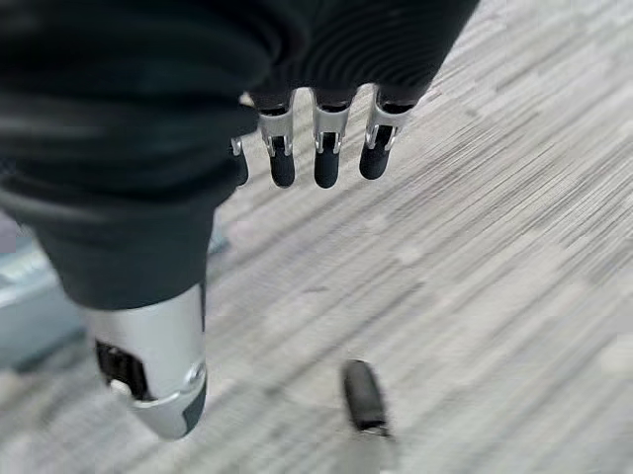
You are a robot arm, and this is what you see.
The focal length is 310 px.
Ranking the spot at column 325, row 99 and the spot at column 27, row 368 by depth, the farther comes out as the spot at column 27, row 368.
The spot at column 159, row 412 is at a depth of 8.6 centimetres.
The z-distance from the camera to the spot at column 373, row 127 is 14.0 centimetres.
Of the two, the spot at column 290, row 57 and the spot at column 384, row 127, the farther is the spot at column 384, row 127.
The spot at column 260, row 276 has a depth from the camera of 64.9 centimetres.
